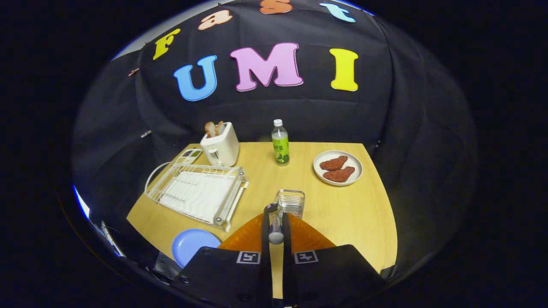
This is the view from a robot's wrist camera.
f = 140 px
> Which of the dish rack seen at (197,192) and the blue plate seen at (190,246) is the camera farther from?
dish rack
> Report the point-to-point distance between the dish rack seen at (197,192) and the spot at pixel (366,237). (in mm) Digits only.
624
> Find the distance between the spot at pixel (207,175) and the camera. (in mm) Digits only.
566
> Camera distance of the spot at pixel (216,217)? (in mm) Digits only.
323
